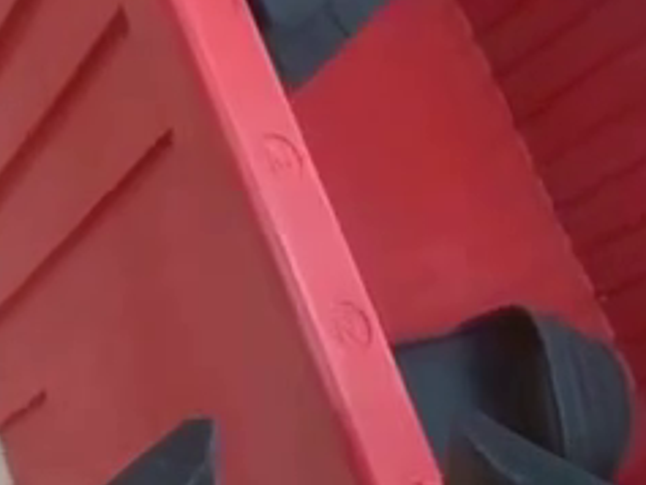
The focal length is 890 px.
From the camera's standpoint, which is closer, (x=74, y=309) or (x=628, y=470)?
(x=74, y=309)

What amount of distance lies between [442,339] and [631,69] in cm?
22.0

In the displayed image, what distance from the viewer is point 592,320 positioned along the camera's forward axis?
566 millimetres

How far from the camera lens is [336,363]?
0.509 feet

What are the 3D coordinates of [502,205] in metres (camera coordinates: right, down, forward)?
(0.110, -0.022, 0.559)

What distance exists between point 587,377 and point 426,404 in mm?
86

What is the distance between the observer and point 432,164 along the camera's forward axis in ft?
1.755

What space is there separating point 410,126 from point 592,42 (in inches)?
4.99

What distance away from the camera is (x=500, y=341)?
43.6cm

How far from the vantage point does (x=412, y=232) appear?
0.501 m

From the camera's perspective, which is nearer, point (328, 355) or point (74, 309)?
point (328, 355)

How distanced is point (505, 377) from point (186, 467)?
0.361 metres

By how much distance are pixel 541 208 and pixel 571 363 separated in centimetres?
17.3

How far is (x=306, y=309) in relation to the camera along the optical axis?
0.512ft

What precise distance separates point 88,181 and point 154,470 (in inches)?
5.84

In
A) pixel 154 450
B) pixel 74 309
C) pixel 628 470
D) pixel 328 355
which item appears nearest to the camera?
pixel 154 450

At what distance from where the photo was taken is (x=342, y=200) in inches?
18.76

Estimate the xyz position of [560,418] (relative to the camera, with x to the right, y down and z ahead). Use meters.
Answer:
(0.108, 0.081, 0.409)

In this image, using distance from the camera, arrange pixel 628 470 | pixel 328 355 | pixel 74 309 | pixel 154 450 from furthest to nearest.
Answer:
pixel 628 470, pixel 74 309, pixel 328 355, pixel 154 450

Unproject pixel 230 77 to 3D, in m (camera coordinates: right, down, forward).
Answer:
(-0.018, -0.030, 0.165)

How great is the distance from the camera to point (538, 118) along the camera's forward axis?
591 millimetres

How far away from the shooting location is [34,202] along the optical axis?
0.831 ft
